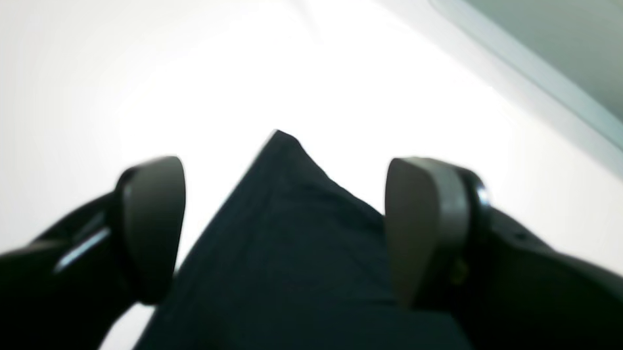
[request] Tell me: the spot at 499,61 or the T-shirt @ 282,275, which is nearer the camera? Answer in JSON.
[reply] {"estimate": "T-shirt @ 282,275"}
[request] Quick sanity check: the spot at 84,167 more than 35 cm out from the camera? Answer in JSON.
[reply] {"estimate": false}
